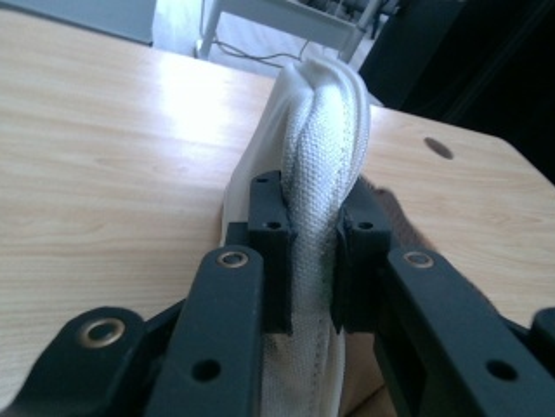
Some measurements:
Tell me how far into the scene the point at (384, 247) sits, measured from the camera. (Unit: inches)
3.3 inches
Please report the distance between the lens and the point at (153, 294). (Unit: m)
0.213 metres
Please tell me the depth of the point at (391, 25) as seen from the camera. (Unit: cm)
208.3 centimetres
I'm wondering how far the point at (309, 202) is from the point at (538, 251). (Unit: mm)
458 millimetres
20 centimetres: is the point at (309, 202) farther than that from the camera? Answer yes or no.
no
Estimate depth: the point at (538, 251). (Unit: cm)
43.8 centimetres
